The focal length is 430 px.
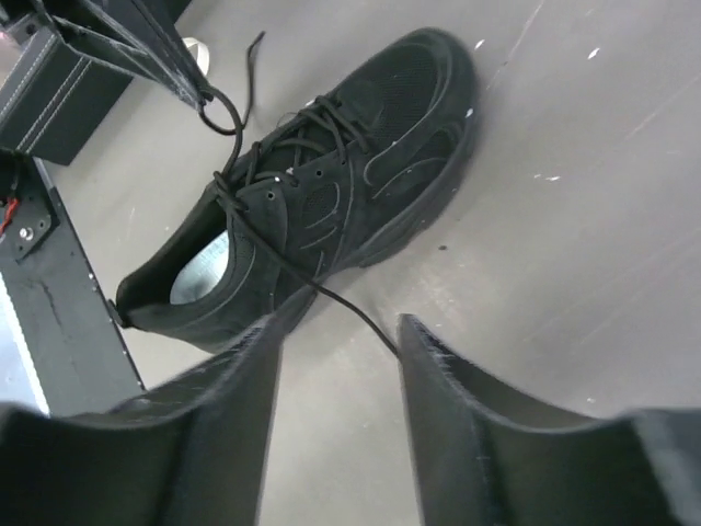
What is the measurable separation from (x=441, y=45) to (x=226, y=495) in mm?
259

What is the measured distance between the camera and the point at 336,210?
25.9 cm

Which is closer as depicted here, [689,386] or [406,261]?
[689,386]

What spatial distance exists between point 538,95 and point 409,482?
27.7cm

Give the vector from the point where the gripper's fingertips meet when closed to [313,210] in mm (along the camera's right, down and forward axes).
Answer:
(-18, -53, 104)

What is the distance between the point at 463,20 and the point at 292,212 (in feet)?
0.66

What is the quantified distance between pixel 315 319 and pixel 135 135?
0.28m

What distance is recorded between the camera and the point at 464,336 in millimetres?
289

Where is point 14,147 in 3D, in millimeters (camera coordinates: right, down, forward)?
(-333, -118, 421)

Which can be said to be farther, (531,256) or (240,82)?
(240,82)

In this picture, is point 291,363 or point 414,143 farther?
point 291,363

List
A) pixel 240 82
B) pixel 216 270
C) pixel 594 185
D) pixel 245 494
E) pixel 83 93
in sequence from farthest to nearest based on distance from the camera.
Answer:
1. pixel 83 93
2. pixel 240 82
3. pixel 216 270
4. pixel 594 185
5. pixel 245 494

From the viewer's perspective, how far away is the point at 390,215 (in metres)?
0.28

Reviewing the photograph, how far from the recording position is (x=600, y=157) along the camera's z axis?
0.27 m

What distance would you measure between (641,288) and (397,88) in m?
0.19

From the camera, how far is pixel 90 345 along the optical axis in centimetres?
42.4

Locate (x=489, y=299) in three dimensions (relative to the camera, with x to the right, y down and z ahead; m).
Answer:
(0.092, 0.022, 0.285)

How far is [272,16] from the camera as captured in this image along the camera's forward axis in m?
0.38

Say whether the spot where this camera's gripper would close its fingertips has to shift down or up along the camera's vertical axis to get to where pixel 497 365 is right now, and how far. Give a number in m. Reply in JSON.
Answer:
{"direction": "down", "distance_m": 0.044}

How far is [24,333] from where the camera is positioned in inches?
18.27

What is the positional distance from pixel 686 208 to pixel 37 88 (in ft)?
1.73

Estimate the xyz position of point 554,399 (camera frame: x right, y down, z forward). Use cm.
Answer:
(12.7, 8.2, 26.4)

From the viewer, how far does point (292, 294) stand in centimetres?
28.7

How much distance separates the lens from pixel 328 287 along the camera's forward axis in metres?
0.33

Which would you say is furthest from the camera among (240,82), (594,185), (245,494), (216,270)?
(240,82)

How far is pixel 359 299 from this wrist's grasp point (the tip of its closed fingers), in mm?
173

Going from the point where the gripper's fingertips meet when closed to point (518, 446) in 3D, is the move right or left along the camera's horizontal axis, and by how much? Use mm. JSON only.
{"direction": "right", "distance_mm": 23}
